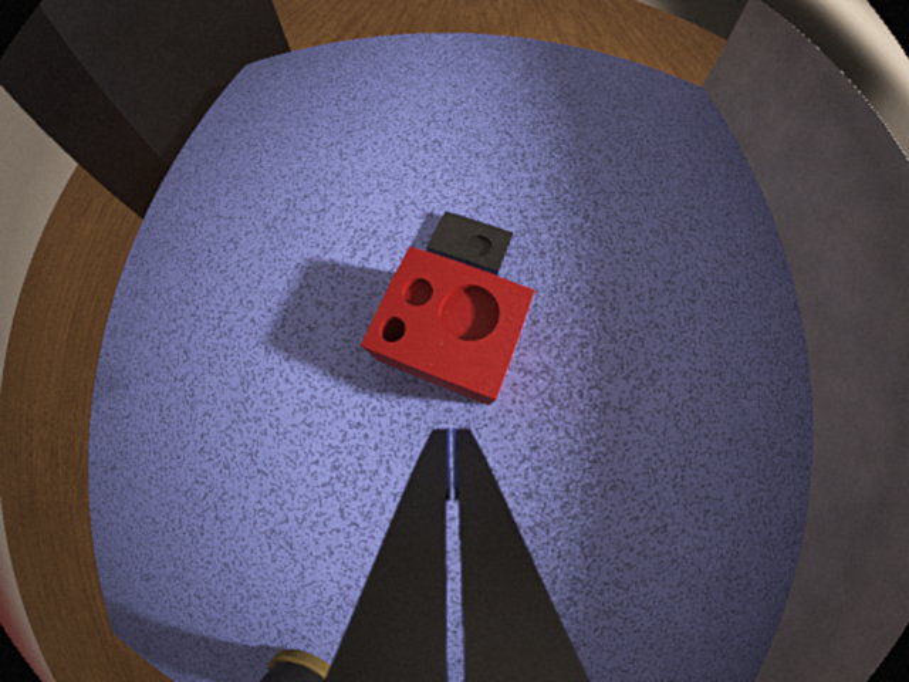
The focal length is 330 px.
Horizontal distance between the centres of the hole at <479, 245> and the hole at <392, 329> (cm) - 12.7 cm
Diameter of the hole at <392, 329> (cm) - 2.1 cm
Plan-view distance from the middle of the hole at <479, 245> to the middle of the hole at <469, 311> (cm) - 9.1 cm
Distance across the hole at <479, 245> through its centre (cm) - 2.5 cm
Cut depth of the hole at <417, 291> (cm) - 1.0 cm
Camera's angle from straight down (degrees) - 15°
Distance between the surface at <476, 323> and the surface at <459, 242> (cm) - 10.8 cm
